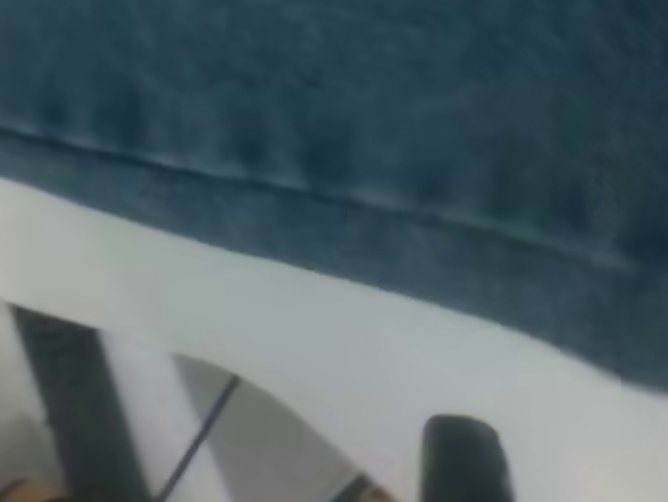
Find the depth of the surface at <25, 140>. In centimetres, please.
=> 22.0 centimetres
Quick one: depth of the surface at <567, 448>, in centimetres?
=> 18.1 centimetres
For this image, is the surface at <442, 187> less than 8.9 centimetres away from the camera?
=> No
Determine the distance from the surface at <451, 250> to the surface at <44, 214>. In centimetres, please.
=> 12.3 centimetres
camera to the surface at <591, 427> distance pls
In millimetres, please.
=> 176 millimetres
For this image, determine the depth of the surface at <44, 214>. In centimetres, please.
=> 25.5 centimetres
